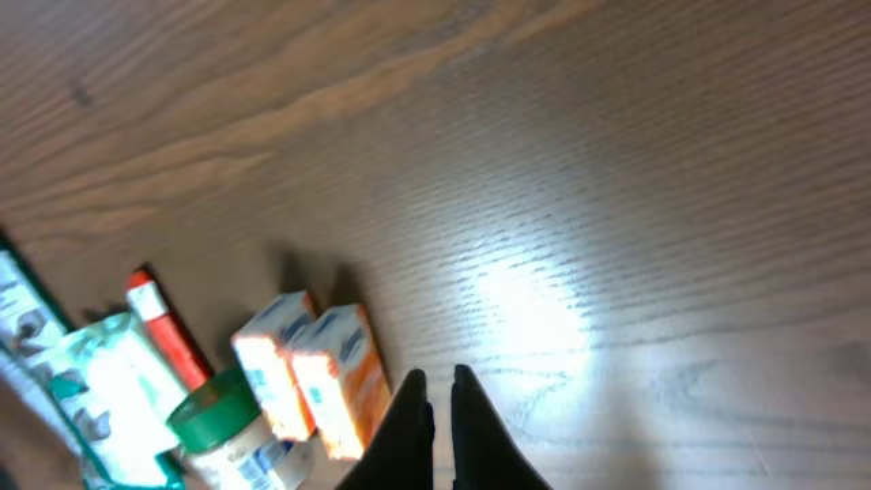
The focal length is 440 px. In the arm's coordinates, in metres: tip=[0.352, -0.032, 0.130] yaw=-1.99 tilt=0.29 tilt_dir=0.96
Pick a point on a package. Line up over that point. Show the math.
Package: at (336, 362)
Where the gripper would land: (512, 213)
Error right in the picture ~ -0.083 m
Error up in the picture ~ -0.079 m
Picture right, in the arm's axes = (cos(yaw), sin(yaw)) = (cos(-1.99), sin(-1.99)) = (-0.407, -0.913)
Picture up, in the arm's axes = (-sin(yaw), cos(yaw)) = (0.913, -0.407)
Move = error right * picture right + error up * picture up = -0.083 * (-0.407, -0.913) + (-0.079) * (0.913, -0.407) = (-0.038, 0.108) m
Goal = tip + move = (0.352, -0.032) + (-0.038, 0.108) = (0.314, 0.076) m
Distance to move = sqrt((-0.038)**2 + 0.108**2) = 0.114 m
Lined up to begin with (within 0.02 m)? 0.114 >= 0.02, so no
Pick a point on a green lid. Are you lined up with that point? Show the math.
Green lid: at (219, 409)
Where the gripper would land: (512, 213)
Error right in the picture ~ -0.167 m
Error up in the picture ~ -0.129 m
Picture right, in the arm's axes = (cos(yaw), sin(yaw)) = (cos(-1.99), sin(-1.99)) = (-0.407, -0.913)
Picture up, in the arm's axes = (-sin(yaw), cos(yaw)) = (0.913, -0.407)
Move = error right * picture right + error up * picture up = -0.167 * (-0.407, -0.913) + (-0.129) * (0.913, -0.407) = (-0.050, 0.205) m
Goal = tip + move = (0.352, -0.032) + (-0.050, 0.205) = (0.302, 0.173) m
Distance to move = sqrt((-0.050)**2 + 0.205**2) = 0.211 m
Lined up (within 0.02 m)? 0.211 >= 0.02, so no
